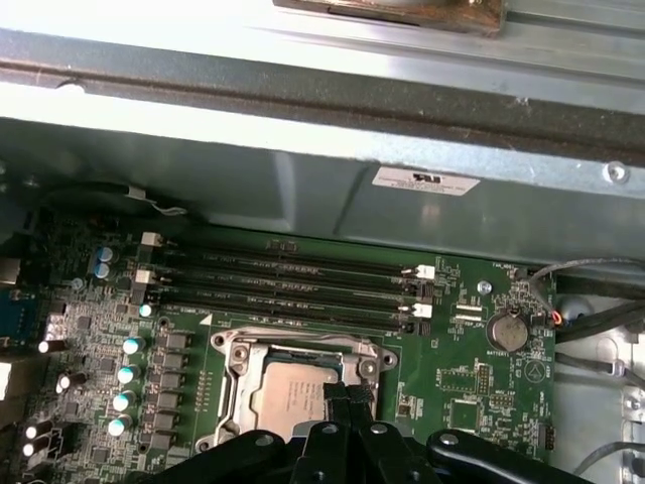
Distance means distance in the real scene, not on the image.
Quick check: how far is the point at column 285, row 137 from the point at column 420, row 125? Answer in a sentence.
It's about 2.8cm.
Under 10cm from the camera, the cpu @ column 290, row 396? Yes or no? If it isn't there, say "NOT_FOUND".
No
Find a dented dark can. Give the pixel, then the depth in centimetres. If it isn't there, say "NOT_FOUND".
NOT_FOUND
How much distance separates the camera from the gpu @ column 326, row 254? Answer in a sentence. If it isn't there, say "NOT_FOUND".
NOT_FOUND
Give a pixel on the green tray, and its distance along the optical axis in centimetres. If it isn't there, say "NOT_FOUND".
NOT_FOUND
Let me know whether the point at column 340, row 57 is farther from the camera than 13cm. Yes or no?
Yes
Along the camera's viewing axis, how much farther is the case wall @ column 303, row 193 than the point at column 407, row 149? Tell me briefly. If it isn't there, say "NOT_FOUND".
About 6.6cm.
